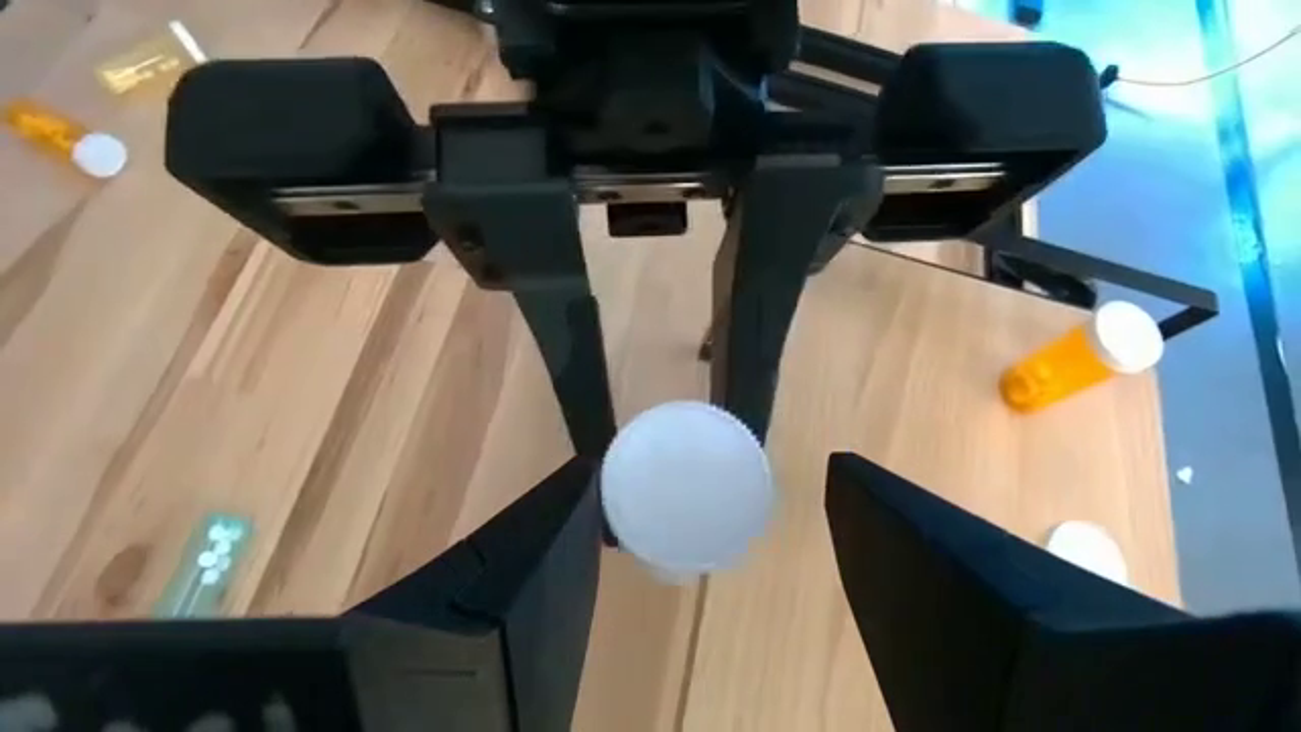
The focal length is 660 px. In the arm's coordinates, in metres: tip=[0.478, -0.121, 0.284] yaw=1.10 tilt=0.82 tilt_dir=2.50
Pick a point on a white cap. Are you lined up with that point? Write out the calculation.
White cap: at (684, 484)
Spot straight below the gripper: (728, 480)
Error right in the image ≈ -0.009 m
Error up in the image ≈ -0.004 m
Image right, in the arm's axes = (cos(yaw), sin(yaw)) = (cos(1.10), sin(1.10)) = (0.454, 0.891)
Image up, in the arm's axes = (-sin(yaw), cos(yaw)) = (-0.891, 0.454)
Move = error right × image right + error up × image up = -0.009 × (0.454, 0.891) + (-0.004) × (-0.891, 0.454) = (-0.001, -0.010) m
Goal = tip + move = (0.478, -0.121) + (-0.001, -0.010) = (0.477, -0.131) m
Distance to move = √((-0.001)² + (-0.010)²) = 0.010 m
Lined up (within 0.02 m)? 0.010 < 0.02, so yes
